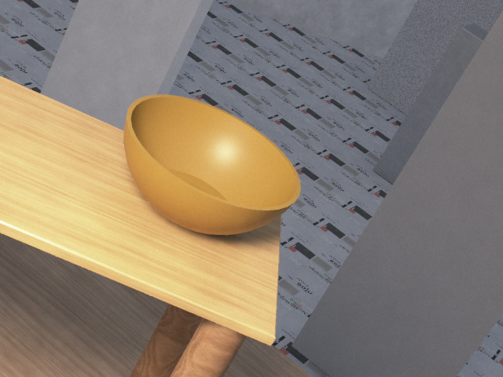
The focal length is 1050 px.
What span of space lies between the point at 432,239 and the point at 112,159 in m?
1.42

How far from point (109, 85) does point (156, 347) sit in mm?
1779

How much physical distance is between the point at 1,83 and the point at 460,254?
144.3 centimetres

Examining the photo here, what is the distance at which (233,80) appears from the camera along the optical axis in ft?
10.77

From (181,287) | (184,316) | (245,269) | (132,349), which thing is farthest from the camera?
(132,349)

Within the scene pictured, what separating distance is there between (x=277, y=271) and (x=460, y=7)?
3016mm

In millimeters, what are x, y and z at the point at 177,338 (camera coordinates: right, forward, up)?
(-55, 780, -111)

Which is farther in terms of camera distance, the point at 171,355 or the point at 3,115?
the point at 171,355

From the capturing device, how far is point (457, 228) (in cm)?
201.2

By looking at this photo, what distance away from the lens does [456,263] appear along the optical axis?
2030 mm

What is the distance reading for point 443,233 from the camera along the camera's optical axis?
6.652 ft

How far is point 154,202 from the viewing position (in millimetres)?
642

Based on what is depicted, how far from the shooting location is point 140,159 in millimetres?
628

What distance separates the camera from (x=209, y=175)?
2.353ft

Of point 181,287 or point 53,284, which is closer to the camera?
point 181,287

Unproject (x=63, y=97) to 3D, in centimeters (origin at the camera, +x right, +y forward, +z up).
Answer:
(-46.1, 258.4, 22.2)

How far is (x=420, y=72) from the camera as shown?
11.992ft

